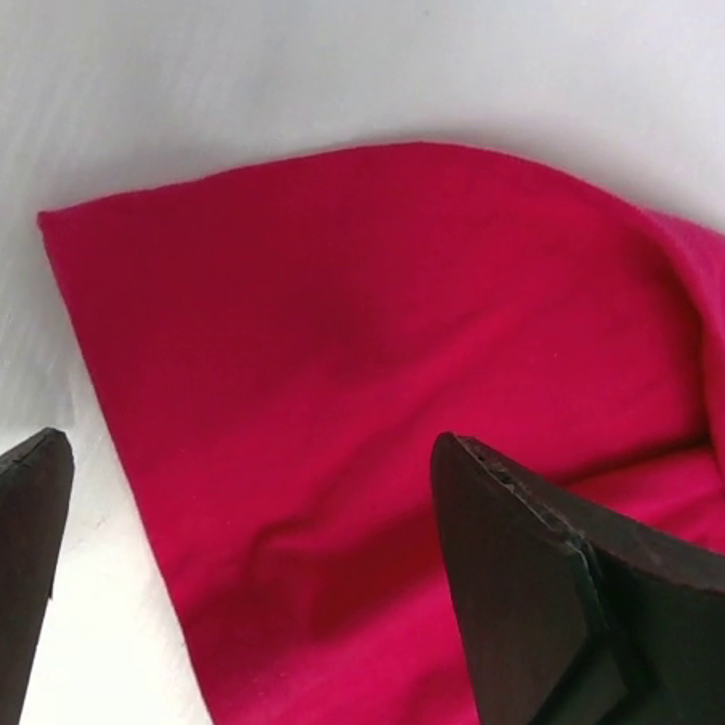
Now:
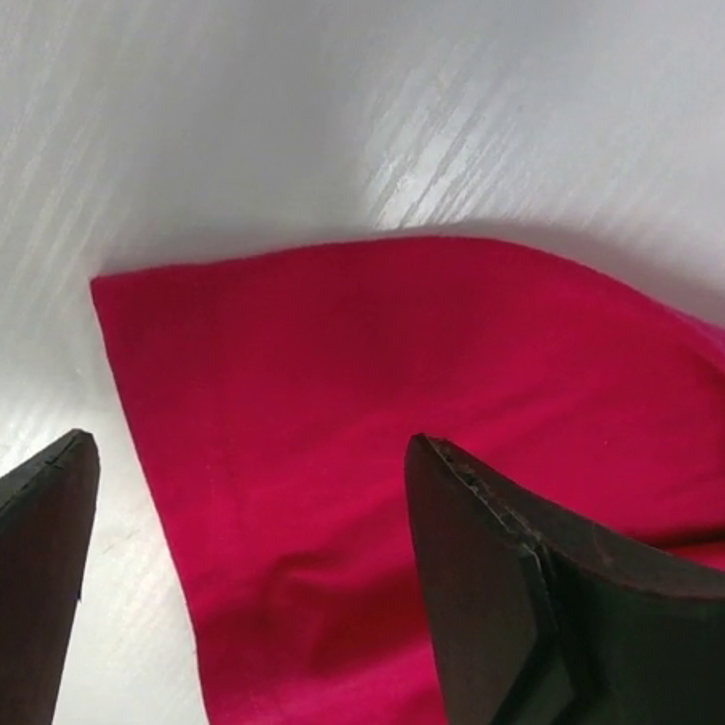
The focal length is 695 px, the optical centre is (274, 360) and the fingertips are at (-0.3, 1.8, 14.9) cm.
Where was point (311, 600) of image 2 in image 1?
[298, 567]
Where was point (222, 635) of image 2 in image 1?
[211, 620]
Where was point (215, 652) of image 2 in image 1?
[207, 637]
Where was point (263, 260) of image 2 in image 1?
[210, 182]
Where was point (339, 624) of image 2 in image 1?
[329, 592]
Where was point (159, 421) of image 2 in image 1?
[123, 375]
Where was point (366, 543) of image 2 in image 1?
[343, 498]
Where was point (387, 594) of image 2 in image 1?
[373, 549]
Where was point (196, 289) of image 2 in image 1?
[146, 219]
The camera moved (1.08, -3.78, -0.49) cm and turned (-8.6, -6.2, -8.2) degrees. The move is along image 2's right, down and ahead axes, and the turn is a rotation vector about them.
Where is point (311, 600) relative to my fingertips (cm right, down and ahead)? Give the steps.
In image 1: (298, 567)
Lens distortion: small
With the camera's turn undone = (298, 567) rotated by (8.6, 6.2, 8.2) degrees = (350, 465)
Parallax in y = 465 - 600 = -135 px
Pixels from centre = 465 - 360 = 105 px
Depth = (focal length · move down - pixels from centre · move ahead) / parallax = (695 · (-3.78) - 105 · (-0.49)) / (-135) = (-2627.1 - (-51.45)) / (-135) = -2575.65 / (-135) = 19.1 cm
Right of the camera = (x - centre x) · depth / focal length = (311 - 274) · 19.1 / 695 = 1.0 cm
Down from the camera = (y - centre y) · depth / focal length = (600 - 360) · 19.1 / 695 = 6.6 cm
From the fingertips = (right, down, depth) - fingertips = (1.0, 6.6, 19.1) - (-0.3, 1.8, 14.9) = (1.3, 4.8, 4.2) cm
Between the fingers? no
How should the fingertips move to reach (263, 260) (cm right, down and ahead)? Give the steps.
In image 1: (210, 182)
Lens distortion: small
With the camera's turn undone = (210, 182) rotated by (8.6, 6.2, 8.2) degrees = (319, 64)
Parallax in y = 64 - 260 = -196 px
Pixels from centre = 64 - 360 = -296 px
Depth = (focal length · move down - pixels from centre · move ahead) / parallax = (695 · (-3.78) - (-296) · (-0.49)) / (-196) = (-2627.1 - 145.04) / (-196) = -2772.14 / (-196) = 14.1 cm
Right of the camera = (x - centre x) · depth / focal length = (263 - 274) · 14.1 / 695 = -0.2 cm
Down from the camera = (y - centre y) · depth / focal length = (260 - 360) · 14.1 / 695 = -2.0 cm
From the fingertips = (right, down, depth) - fingertips = (-0.2, -2.0, 14.1) - (-0.3, 1.8, 14.9) = (0.1, -3.8, -0.8) cm
Between the fingers? no
